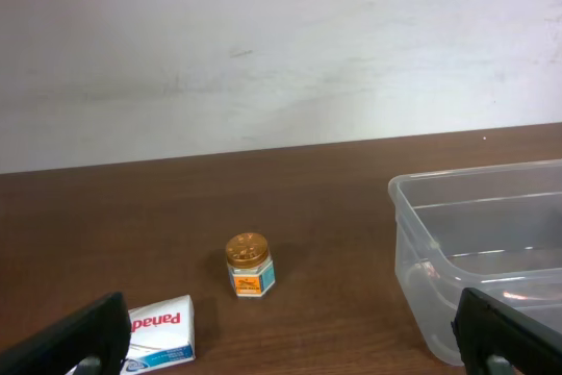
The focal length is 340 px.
Q: After going 11 cm forward, am I still short of the jar near (247, 248)? Yes or no?
A: Yes.
Q: Before grasping the jar near (247, 248), should you move the gripper right? Yes or no?
A: No.
Q: my fingertips and the container near (508, 228): how far apart?
A: ~30.8 cm.
